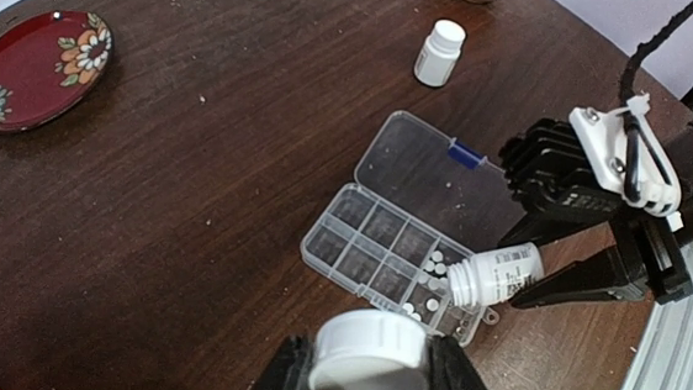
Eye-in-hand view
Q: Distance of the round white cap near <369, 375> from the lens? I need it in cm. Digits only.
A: 8.0
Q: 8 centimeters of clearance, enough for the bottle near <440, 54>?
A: yes
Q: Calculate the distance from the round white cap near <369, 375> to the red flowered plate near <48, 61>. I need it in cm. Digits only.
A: 40.0
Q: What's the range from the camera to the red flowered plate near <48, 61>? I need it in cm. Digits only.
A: 31.1
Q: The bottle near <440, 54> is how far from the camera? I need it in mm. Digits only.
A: 362
